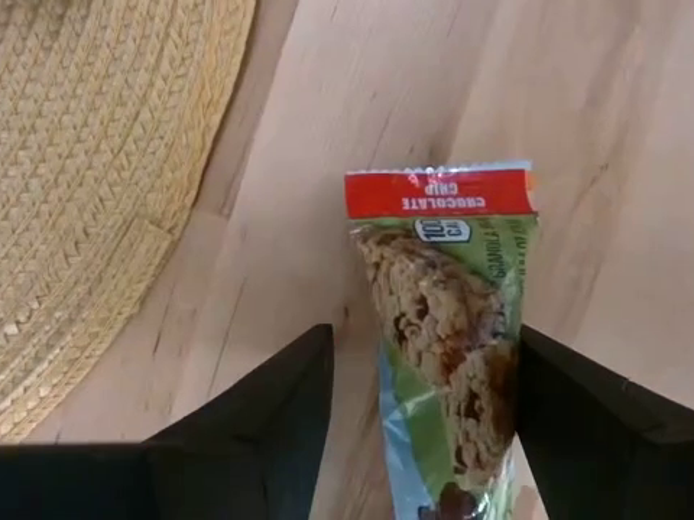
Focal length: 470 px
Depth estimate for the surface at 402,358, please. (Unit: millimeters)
92 mm.
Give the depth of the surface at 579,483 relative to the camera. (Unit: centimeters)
The depth is 7.0 cm.
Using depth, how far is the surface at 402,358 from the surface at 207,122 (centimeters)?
The distance is about 6.8 cm.
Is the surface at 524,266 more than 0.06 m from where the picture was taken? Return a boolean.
True
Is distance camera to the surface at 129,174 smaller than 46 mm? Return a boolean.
False
